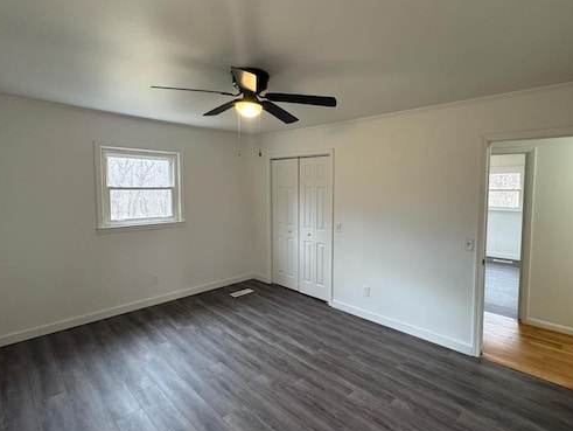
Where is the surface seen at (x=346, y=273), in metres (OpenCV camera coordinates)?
(0.81, 0.76, 3.90)

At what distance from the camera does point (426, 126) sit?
2994 millimetres

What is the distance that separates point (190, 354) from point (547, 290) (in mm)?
4011

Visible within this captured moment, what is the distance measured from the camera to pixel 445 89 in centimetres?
243

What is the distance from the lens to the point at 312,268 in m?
4.39

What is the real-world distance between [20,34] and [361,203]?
127 inches

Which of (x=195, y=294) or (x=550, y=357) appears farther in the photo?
(x=195, y=294)

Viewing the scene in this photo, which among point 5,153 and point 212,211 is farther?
point 212,211

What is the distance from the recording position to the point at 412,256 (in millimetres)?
3204

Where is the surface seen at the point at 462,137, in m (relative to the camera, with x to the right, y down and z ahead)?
(1.74, -0.77, 2.76)

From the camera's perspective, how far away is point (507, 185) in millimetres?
6170

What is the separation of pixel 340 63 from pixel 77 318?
3.88 metres

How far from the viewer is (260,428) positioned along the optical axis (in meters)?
2.08

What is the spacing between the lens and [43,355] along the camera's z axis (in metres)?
3.04

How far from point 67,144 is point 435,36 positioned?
3727 millimetres

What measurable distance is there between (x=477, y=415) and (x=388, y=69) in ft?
8.45

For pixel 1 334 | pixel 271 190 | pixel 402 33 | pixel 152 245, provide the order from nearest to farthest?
1. pixel 402 33
2. pixel 1 334
3. pixel 152 245
4. pixel 271 190

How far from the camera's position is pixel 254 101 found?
2146 millimetres

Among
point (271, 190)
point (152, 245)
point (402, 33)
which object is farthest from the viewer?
point (271, 190)

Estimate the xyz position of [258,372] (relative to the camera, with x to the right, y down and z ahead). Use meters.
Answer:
(-0.23, 1.36, 2.69)

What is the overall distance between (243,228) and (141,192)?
1.65 meters

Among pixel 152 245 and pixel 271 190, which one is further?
pixel 271 190

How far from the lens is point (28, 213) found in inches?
128
